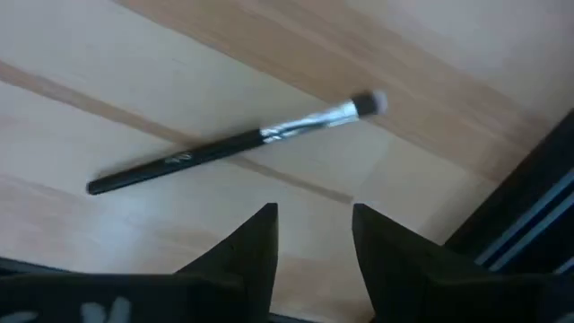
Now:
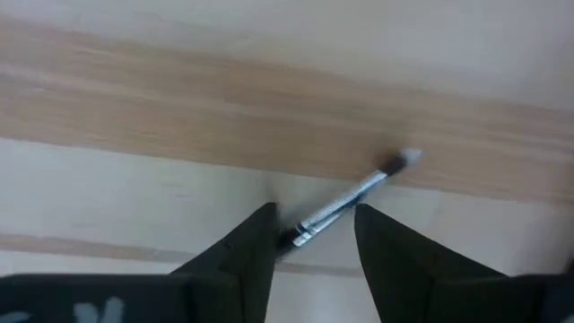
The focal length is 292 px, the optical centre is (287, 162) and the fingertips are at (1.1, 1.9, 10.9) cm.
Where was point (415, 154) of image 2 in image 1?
[386, 103]
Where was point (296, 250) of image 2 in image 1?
[262, 149]
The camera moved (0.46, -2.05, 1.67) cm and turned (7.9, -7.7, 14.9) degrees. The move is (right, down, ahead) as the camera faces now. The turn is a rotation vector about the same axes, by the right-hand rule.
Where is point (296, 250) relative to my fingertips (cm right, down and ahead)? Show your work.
In image 1: (262, 149)
Lens distortion: small
Without the rotation = (262, 149) rotated by (-7.9, 7.7, -14.9) degrees = (304, 191)
Parallax in y = 191 - 250 = -59 px
Pixels from centre = 191 - 162 = 29 px
Depth = (focal length · move down - pixels from centre · move ahead) / parallax = (292 · (-2.05) - 29 · 1.67) / (-59) = (-598.6 - 48.43) / (-59) = -647.03 / (-59) = 11.0 cm
Right of the camera = (x - centre x) · depth / focal length = (296 - 287) · 11.0 / 292 = 0.3 cm
Down from the camera = (y - centre y) · depth / focal length = (250 - 162) · 11.0 / 292 = 3.3 cm
Offset = (right, down, depth) - fingertips = (0.3, 3.3, 11.0) - (1.1, 1.9, 10.9) = (-0.8, 1.4, 0.1) cm
Between the fingers? maybe
